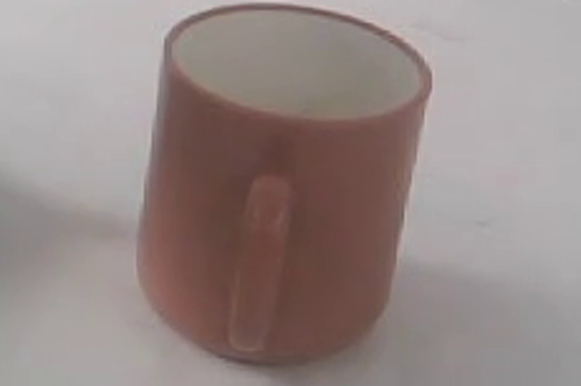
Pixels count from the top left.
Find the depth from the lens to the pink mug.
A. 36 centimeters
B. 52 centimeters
A.
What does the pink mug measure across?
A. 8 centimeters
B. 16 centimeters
A.
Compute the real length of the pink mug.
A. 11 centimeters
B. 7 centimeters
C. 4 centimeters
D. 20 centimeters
A.
